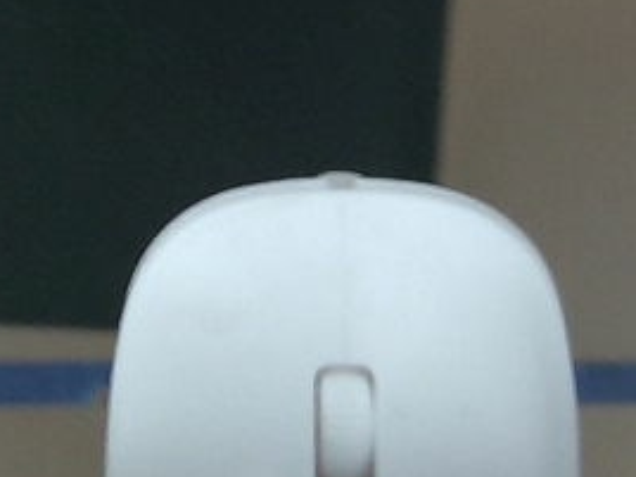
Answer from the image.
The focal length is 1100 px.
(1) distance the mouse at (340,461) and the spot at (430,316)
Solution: That's roughly 2.1cm.
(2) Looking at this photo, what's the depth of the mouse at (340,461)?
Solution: Somewhere near 14.0cm.
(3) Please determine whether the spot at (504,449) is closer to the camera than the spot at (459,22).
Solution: yes
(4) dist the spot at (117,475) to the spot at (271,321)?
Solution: 2.8cm or so.
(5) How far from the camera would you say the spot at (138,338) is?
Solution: That's 13.8cm.
